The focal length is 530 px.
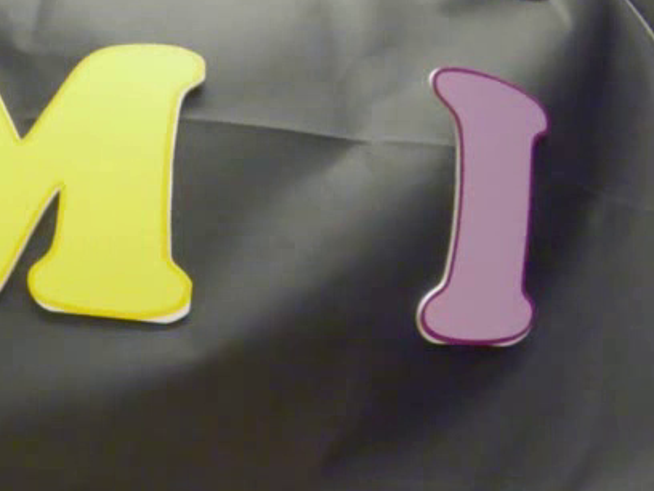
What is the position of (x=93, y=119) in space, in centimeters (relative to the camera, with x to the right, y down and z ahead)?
(-20.6, -14.2, 44.1)

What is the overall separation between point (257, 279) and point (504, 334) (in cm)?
25.5

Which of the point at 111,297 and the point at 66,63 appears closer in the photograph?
the point at 111,297

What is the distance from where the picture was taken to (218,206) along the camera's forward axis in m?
0.443

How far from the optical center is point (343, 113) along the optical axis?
49.8 cm

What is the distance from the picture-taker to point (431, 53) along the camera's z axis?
0.562 metres

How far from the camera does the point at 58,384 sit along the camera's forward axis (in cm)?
37.1

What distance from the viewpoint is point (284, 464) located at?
427mm

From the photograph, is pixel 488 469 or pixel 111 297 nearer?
pixel 111 297

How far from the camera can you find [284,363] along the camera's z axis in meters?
0.430

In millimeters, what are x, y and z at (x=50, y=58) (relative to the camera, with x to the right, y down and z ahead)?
(-257, -236, 454)

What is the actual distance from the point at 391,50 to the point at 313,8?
0.332 feet

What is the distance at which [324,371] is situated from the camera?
1.444ft

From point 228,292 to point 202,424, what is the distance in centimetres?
13.0

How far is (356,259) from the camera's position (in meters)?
0.455

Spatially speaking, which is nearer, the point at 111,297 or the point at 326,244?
the point at 111,297

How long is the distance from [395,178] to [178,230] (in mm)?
208

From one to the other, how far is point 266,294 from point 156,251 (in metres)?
0.103

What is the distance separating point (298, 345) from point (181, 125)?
0.807 feet

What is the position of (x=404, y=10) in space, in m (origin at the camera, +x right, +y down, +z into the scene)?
(0.139, -0.327, 0.585)

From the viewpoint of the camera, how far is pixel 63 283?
1.285ft
